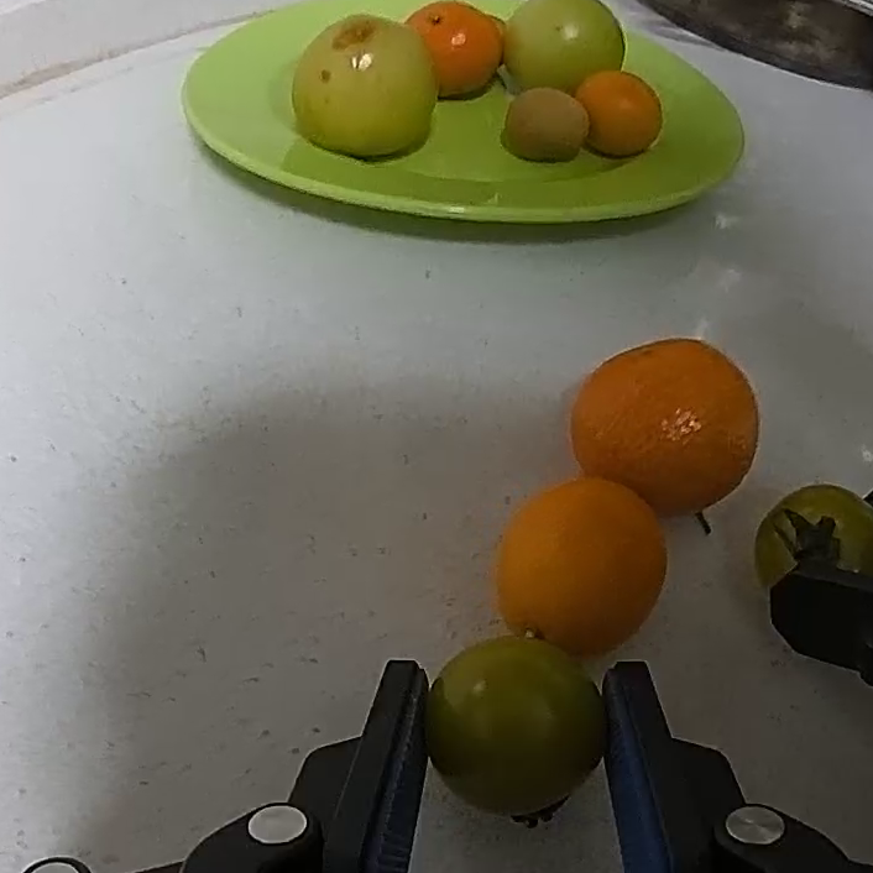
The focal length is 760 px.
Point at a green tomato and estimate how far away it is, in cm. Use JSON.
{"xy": [512, 712], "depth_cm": 10.5}
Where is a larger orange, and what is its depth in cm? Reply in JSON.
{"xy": [663, 417], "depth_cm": 14.7}
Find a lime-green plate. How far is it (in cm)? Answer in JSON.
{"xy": [464, 161], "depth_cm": 24.6}
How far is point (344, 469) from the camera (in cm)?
16.6
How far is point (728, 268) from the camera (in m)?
0.237
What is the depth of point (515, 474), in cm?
17.2
